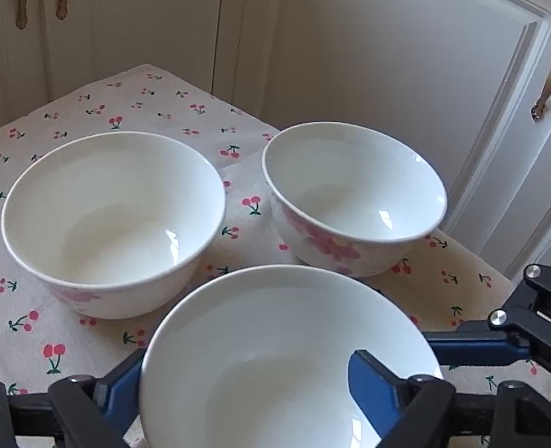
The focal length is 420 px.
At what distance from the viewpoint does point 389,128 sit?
2.266 feet

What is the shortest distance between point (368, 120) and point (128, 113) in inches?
18.84

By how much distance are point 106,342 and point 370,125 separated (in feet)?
2.04

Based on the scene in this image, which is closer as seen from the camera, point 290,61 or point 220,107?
point 220,107

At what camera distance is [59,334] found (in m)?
0.19

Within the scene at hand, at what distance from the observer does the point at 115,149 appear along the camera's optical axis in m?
0.23

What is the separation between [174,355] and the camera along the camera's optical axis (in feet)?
0.47

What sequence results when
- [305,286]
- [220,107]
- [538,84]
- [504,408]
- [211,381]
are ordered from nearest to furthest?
[504,408] → [211,381] → [305,286] → [220,107] → [538,84]

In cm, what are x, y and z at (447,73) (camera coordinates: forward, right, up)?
(57.6, 26.3, 23.3)

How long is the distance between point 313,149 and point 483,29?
43.0cm

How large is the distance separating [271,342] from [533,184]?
56.5 centimetres

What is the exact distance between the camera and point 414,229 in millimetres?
244

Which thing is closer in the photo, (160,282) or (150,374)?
(150,374)

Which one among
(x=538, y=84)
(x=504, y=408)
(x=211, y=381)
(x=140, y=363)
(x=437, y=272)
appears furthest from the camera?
(x=538, y=84)

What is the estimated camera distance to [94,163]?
0.731ft

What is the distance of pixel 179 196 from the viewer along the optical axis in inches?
9.16

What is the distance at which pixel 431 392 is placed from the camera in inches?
3.75

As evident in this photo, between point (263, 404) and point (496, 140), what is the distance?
0.58 meters

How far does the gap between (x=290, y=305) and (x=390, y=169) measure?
0.463 ft

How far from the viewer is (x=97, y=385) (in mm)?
105

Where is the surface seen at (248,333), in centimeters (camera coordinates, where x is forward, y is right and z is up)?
(16.4, -1.1, -4.4)

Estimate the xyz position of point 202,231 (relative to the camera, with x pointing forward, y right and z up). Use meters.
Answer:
(0.209, -0.036, -0.004)

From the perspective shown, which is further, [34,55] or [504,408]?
[34,55]
